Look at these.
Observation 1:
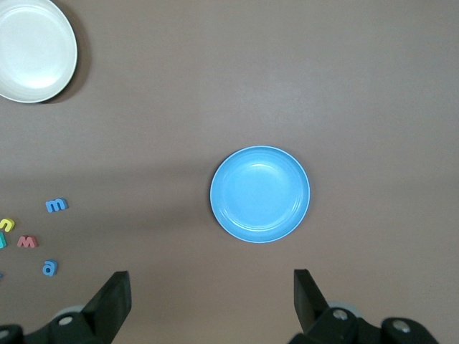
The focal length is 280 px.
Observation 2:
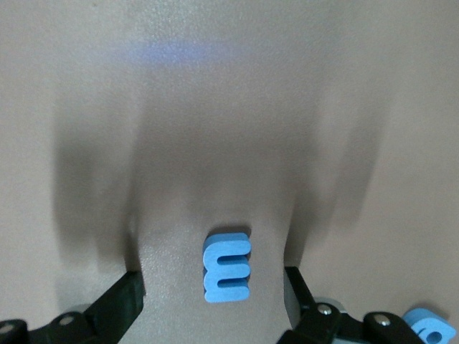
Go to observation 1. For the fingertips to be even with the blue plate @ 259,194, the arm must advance 40.5 cm.
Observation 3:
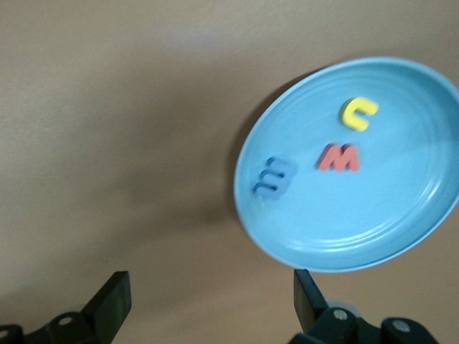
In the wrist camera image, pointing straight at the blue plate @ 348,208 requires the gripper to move up.
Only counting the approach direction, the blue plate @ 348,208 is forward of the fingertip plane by 10.4 cm.
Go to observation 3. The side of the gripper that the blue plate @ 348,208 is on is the right.
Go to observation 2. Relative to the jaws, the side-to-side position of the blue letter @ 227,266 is 0.9 cm right.
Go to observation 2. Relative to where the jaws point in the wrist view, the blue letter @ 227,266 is 1.6 cm up.
